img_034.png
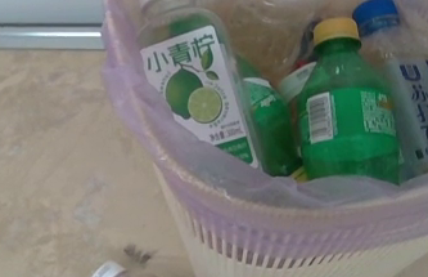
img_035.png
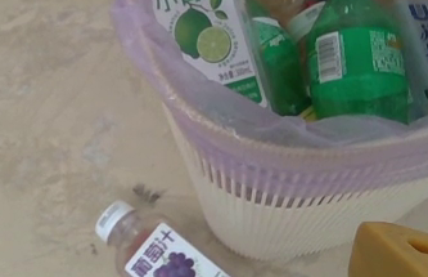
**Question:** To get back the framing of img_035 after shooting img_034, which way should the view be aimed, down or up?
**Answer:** Down.

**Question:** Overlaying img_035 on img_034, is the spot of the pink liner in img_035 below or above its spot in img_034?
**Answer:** Above.

